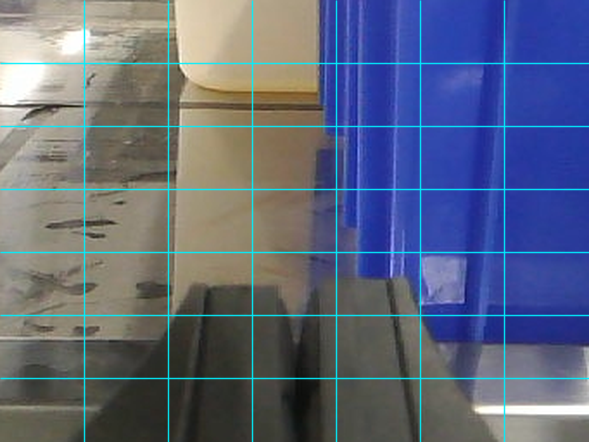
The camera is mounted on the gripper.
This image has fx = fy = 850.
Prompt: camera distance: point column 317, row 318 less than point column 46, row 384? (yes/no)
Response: Yes

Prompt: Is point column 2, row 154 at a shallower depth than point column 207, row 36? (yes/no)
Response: Yes

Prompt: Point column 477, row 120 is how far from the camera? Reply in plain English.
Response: Around 27.5 cm.

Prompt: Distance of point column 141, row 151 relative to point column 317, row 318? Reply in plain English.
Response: It's about 43.7 cm.

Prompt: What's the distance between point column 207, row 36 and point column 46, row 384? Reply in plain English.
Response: About 40.5 cm.

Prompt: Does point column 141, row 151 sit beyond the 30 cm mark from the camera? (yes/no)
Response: Yes

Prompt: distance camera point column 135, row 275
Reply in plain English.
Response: I'd say 37.2 cm.

